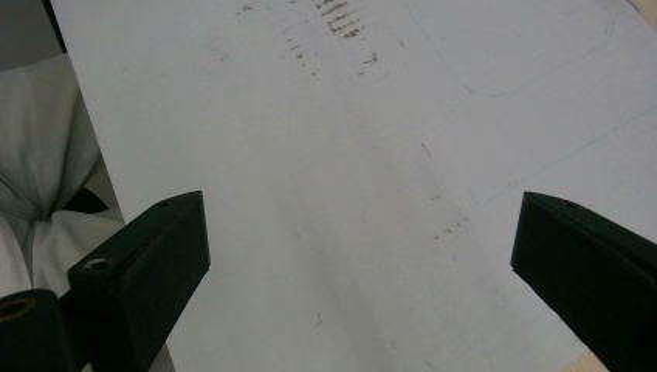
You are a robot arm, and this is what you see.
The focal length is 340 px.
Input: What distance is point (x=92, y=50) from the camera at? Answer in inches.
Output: 11.8
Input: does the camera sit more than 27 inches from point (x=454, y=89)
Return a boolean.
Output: False
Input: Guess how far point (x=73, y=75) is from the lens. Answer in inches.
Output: 17.5
